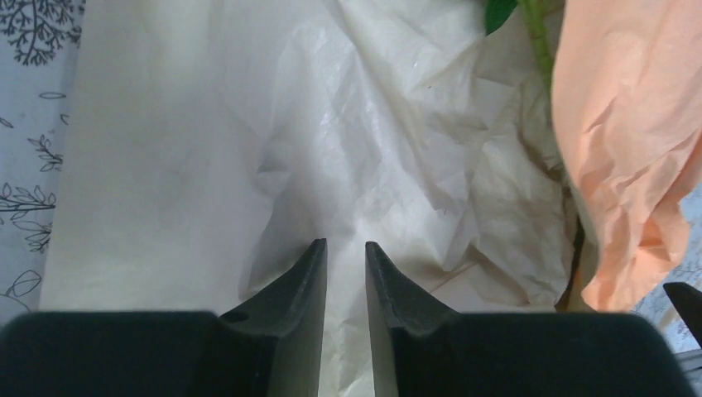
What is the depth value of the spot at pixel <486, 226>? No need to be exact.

20 centimetres

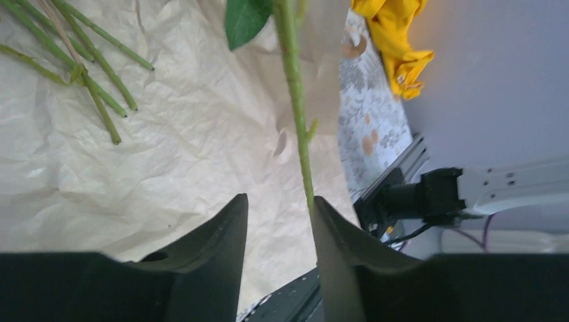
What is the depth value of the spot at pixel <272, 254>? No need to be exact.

31 centimetres

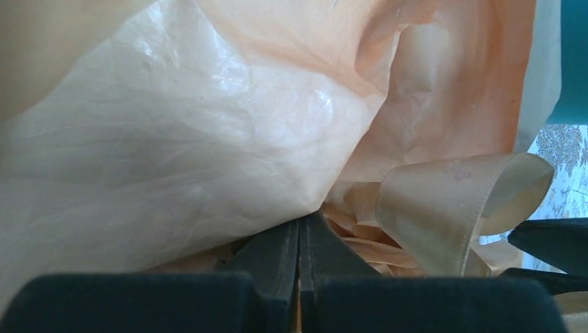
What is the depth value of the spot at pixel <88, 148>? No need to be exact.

7 centimetres

